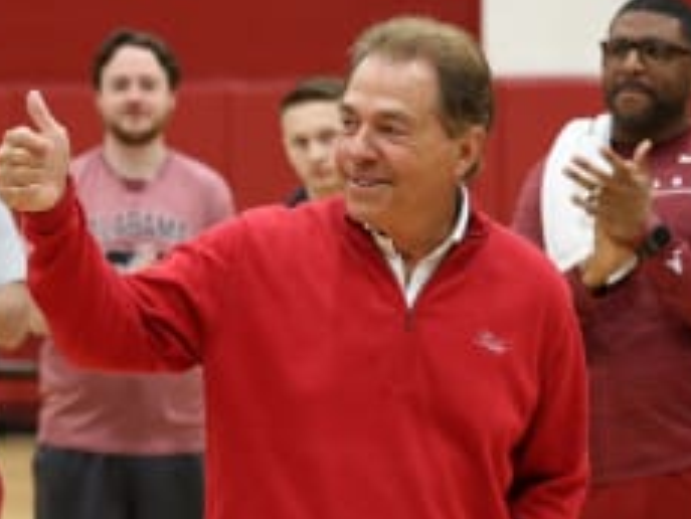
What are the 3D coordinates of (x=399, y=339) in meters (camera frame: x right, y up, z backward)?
(0.08, -0.12, -3.82)

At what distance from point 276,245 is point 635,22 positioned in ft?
5.22

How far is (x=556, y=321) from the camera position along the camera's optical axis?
3.99m

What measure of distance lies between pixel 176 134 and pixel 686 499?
32.2ft

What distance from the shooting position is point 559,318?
13.1 feet

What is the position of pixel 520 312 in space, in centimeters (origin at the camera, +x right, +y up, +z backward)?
(28, -8, -392)

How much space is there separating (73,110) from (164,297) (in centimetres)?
1128

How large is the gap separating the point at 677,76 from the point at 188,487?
2.14 metres

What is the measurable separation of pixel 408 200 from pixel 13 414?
11987mm

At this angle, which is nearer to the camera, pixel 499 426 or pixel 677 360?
pixel 499 426

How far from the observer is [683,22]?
5256 mm

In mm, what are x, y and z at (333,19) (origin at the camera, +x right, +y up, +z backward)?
(-73, 1451, -14936)

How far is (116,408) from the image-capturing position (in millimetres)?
6748

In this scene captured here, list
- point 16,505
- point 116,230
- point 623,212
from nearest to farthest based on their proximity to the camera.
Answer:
point 623,212, point 116,230, point 16,505

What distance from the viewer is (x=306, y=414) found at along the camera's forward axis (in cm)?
381

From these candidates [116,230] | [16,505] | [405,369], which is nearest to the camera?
[405,369]

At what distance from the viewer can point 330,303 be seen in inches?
151

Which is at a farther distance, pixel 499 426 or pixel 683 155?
pixel 683 155

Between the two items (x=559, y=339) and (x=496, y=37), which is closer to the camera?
(x=559, y=339)

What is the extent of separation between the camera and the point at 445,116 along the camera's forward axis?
12.7 ft

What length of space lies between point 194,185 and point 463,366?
3372mm

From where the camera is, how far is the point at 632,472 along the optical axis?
518 cm

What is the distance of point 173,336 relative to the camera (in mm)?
3887
